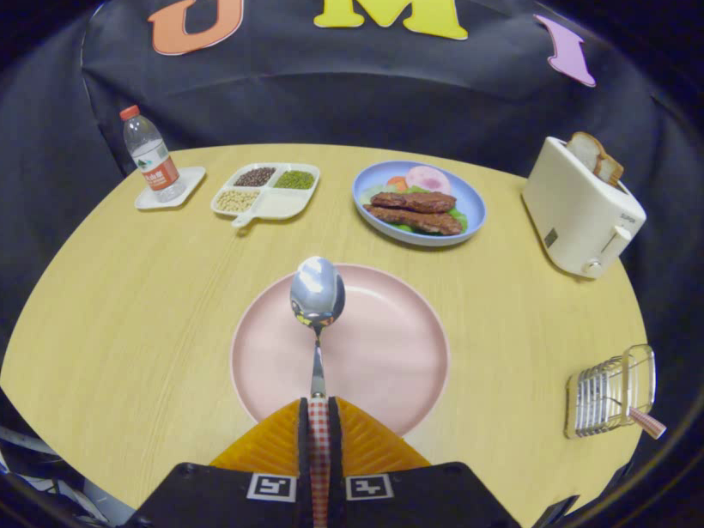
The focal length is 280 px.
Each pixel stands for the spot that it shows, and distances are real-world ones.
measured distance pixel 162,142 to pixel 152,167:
5 cm
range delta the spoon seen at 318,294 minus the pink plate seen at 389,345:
-9 cm
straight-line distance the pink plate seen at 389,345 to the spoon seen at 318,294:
13 cm
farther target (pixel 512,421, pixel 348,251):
pixel 348,251
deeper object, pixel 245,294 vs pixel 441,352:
pixel 245,294
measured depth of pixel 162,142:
34 cm
